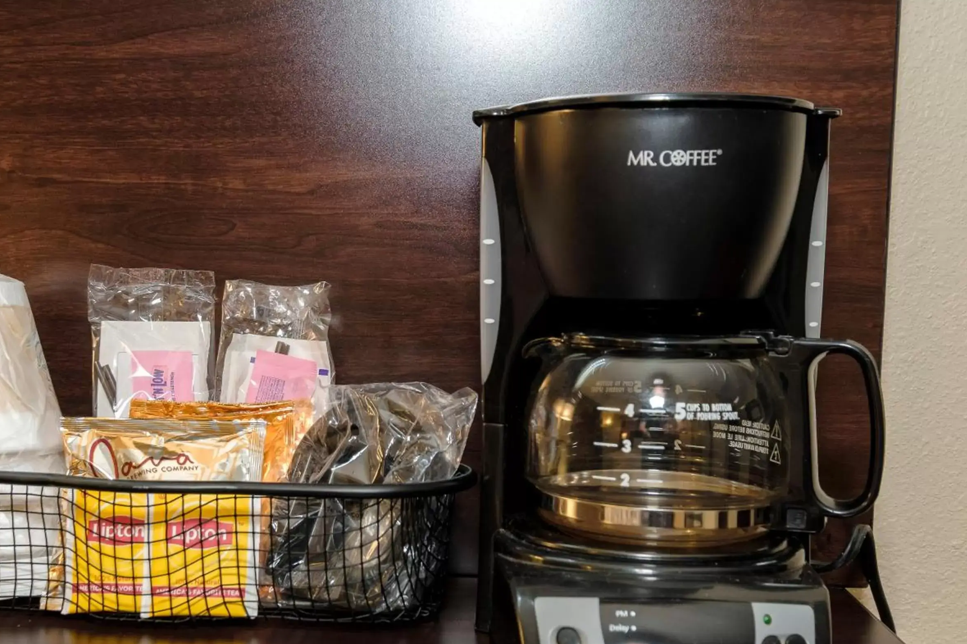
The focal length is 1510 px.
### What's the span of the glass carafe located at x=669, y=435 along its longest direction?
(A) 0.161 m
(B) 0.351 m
(A)

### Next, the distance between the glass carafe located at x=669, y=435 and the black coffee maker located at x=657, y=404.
0.018 m

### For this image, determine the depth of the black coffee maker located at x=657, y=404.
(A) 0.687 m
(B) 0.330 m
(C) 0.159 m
(A)

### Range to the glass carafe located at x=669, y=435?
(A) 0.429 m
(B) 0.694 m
(B)

